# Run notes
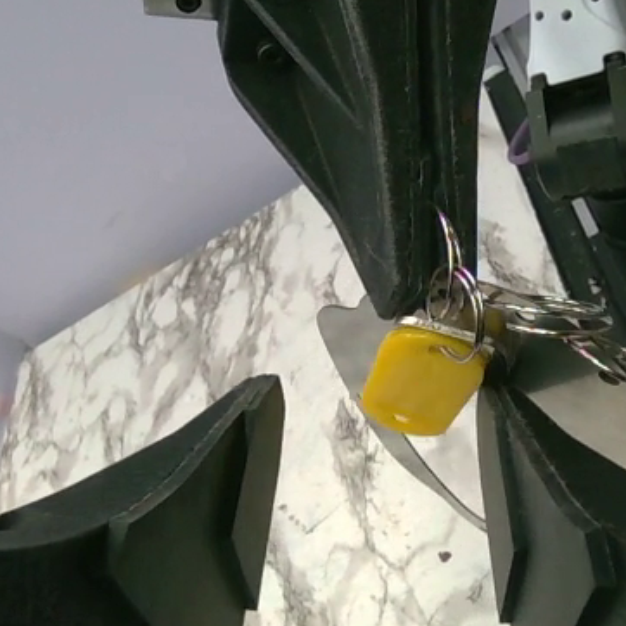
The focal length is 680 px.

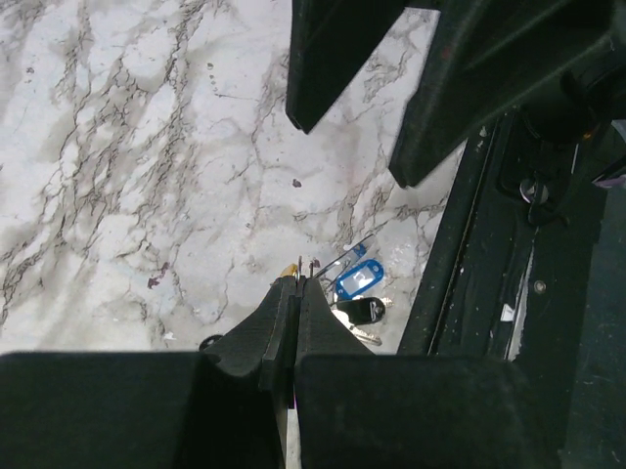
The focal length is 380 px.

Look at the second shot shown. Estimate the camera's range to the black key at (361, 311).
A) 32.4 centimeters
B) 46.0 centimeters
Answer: A
